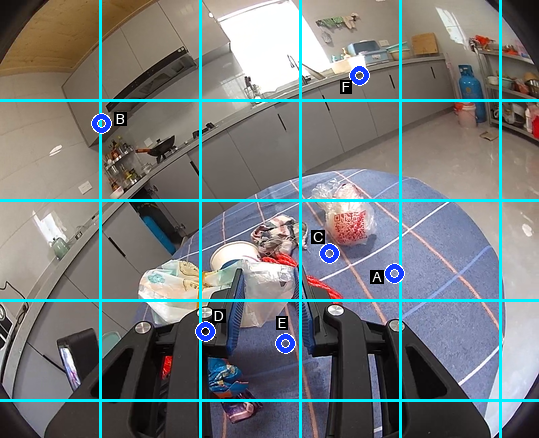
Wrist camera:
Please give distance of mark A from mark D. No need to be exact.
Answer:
About 20 centimeters.
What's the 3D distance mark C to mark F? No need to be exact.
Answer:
About 195 centimeters.
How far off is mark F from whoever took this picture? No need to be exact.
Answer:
About 141 centimeters.
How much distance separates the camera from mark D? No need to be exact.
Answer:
About 7 centimeters.
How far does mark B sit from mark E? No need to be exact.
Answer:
About 240 centimeters.
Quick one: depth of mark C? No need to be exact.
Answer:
About 27 centimeters.
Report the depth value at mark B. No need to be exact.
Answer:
About 145 centimeters.
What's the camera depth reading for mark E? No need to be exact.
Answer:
About 19 centimeters.
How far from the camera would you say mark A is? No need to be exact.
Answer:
About 19 centimeters.
